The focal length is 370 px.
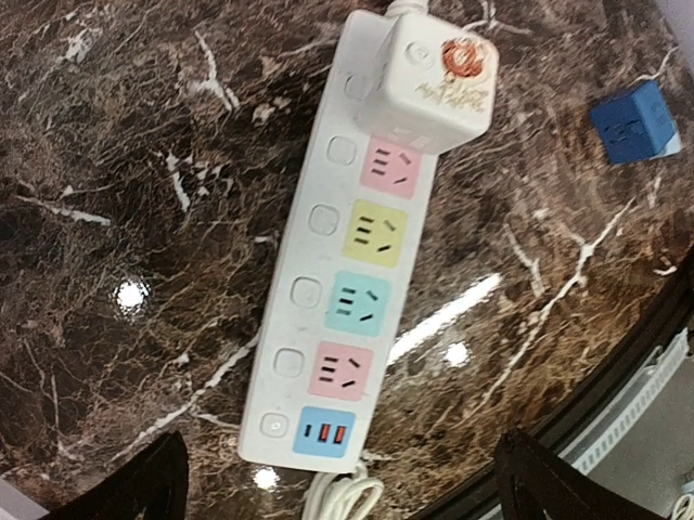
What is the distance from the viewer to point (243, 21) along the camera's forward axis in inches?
8.67

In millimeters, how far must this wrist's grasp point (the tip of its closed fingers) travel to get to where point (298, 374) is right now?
119

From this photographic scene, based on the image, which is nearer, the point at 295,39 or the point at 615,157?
the point at 295,39

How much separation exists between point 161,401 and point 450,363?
0.209 meters

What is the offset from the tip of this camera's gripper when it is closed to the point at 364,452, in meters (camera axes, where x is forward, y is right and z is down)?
(0.159, 0.018, 0.088)

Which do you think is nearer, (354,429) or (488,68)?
(488,68)

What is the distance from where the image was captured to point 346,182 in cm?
20.9

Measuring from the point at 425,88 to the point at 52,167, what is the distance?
0.795 ft

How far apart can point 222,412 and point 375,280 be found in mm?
137

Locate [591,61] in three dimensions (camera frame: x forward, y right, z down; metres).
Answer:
(0.282, 0.261, -0.206)

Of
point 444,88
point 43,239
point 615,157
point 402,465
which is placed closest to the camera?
point 444,88

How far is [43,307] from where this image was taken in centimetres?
20.3

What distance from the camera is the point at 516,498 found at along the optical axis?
7.8 centimetres

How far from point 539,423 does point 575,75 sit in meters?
0.330

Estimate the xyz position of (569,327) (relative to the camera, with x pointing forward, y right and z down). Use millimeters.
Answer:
(283, 207, 59)

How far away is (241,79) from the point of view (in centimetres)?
22.3

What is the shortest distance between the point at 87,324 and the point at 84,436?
89mm

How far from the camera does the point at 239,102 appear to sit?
8.81 inches

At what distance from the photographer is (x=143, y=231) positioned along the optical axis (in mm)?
216

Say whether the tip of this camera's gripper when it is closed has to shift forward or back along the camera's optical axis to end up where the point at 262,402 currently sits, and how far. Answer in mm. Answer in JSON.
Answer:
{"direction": "forward", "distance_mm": 112}

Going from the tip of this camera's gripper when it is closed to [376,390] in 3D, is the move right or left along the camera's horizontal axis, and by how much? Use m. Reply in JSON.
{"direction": "right", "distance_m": 0.022}

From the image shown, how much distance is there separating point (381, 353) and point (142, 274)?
6.24 inches

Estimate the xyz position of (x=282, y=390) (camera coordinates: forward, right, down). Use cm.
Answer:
(20.7, -3.2, 7.5)

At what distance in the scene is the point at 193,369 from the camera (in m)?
0.226

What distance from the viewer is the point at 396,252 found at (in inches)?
8.53

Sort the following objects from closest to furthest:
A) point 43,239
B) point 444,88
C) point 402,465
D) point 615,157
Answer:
point 444,88, point 43,239, point 402,465, point 615,157

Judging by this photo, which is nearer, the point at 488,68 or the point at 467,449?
the point at 488,68
